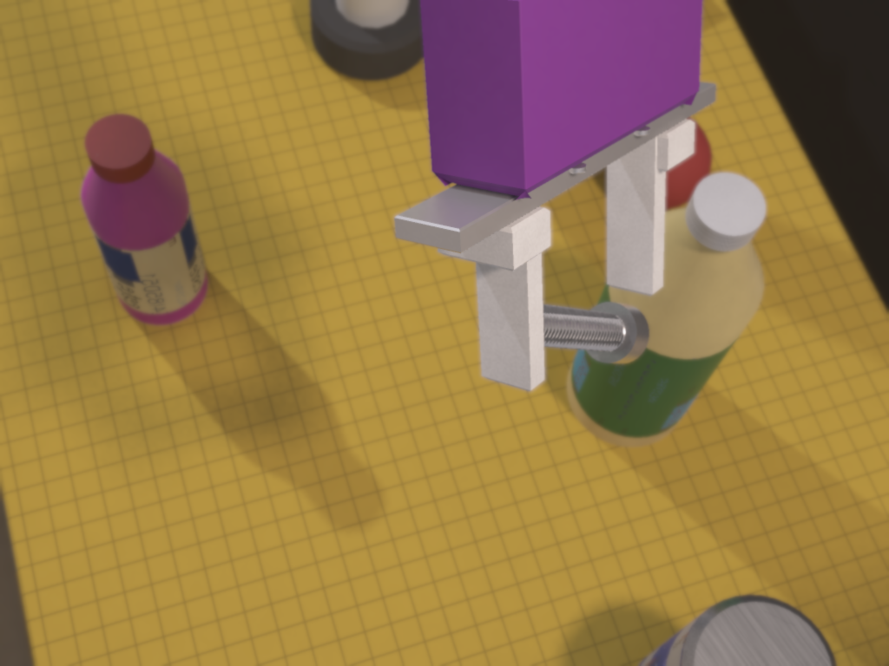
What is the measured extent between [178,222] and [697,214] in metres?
0.256

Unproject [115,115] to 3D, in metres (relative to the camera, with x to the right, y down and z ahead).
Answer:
(-0.152, -0.100, 0.554)

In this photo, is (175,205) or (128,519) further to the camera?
(128,519)

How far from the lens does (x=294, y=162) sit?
28.35 inches

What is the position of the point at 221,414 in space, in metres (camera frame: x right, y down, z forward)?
(-0.120, 0.044, 0.650)

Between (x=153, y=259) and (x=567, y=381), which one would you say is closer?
(x=153, y=259)

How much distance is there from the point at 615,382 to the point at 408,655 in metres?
0.172

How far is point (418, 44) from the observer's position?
734mm

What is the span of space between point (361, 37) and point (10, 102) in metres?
0.215

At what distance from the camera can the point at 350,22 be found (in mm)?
724

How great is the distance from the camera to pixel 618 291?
1.787 feet

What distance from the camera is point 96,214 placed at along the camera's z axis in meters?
0.575

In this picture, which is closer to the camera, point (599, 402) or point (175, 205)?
point (175, 205)

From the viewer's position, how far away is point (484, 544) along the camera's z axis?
63.0cm

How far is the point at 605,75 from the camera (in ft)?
0.976

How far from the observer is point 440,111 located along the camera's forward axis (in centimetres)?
28.5

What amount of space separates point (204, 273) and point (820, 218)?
36.9cm
